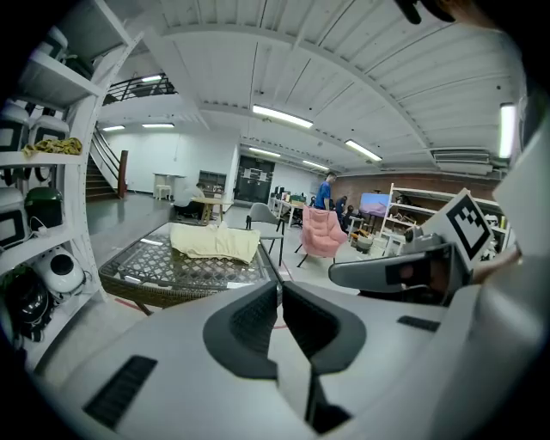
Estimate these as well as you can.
Would you say pixel (217,212) sits under 5 meters away from the camera?
Answer:
Yes
Would you say pixel (177,163) sits under 2 meters away from the camera?
Answer:
No
Would you say pixel (356,234) sits under 5 meters away from the camera?
Answer:
Yes
Would you say pixel (161,210) sits under 5.2 meters away from the camera?
Answer:
Yes
Would you say pixel (332,231) sits under 1.2 meters away from the camera?
Answer:
No
Would you say pixel (382,161) sits under 2 meters away from the camera?
Answer:
No
